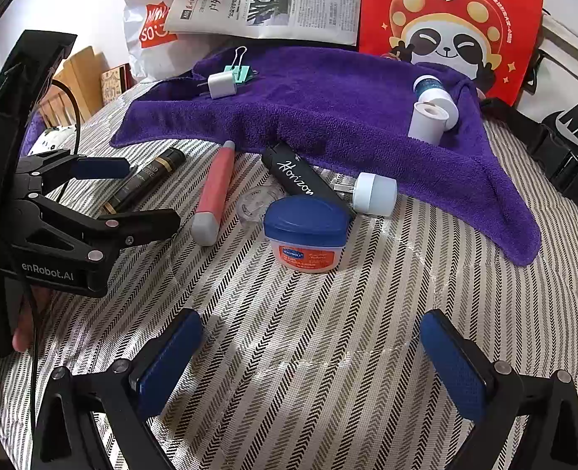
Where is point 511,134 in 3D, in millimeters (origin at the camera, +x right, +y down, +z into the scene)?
(271, -128, 212)

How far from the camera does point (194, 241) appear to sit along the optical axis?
143 millimetres

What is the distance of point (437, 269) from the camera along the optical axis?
0.391 ft

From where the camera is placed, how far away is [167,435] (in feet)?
0.26

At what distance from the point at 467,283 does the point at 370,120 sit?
0.16 metres

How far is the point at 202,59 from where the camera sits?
348mm

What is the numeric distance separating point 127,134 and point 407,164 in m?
0.27

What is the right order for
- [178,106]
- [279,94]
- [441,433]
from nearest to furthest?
[441,433] < [178,106] < [279,94]

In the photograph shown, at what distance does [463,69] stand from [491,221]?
9.26 inches

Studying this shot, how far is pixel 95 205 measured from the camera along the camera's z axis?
6.91 inches

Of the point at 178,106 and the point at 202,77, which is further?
the point at 202,77

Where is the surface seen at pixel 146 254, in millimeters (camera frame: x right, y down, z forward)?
(-87, 11, 140)

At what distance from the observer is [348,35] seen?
257mm

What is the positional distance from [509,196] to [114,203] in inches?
10.31

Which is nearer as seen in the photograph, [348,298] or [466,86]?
[348,298]

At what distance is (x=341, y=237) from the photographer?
0.10 meters

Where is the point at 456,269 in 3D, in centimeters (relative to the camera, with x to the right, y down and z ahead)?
(9.0, 1.9, 11.8)

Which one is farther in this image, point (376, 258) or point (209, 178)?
point (209, 178)

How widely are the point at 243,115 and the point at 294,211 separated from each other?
10.1cm

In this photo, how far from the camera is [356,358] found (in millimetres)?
98

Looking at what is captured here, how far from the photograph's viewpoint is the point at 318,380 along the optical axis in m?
0.09

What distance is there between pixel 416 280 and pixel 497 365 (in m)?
0.07

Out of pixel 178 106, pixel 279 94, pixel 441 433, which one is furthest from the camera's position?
pixel 279 94
